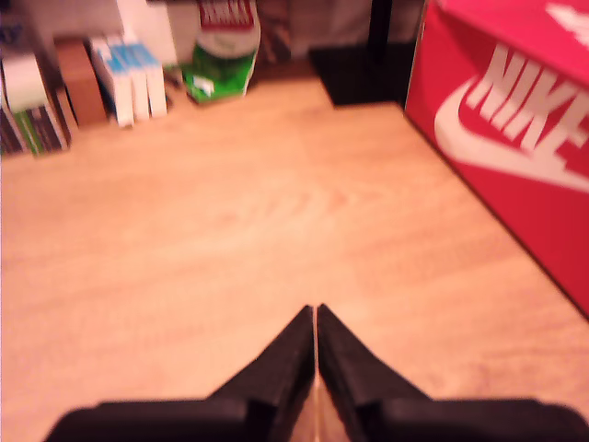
[request] Which one's nearer, pixel column 226, row 102 or pixel column 127, row 191?
[reply] pixel column 127, row 191
[request] In this picture, how far from the camera is the green packet near column 222, row 54?
[reply] 50.3 centimetres
[request] Which object has the greater depth, pixel column 341, row 85 or pixel column 217, row 188?
[reply] pixel column 341, row 85
[request] Not the pixel distance, the real one: how far is the green packet near column 222, row 54 from pixel column 237, row 116?
[reply] 12.7 centimetres
[request] From where the camera is, is pixel column 326, row 327 the more distant one compared to pixel column 237, row 116?
[reply] nope
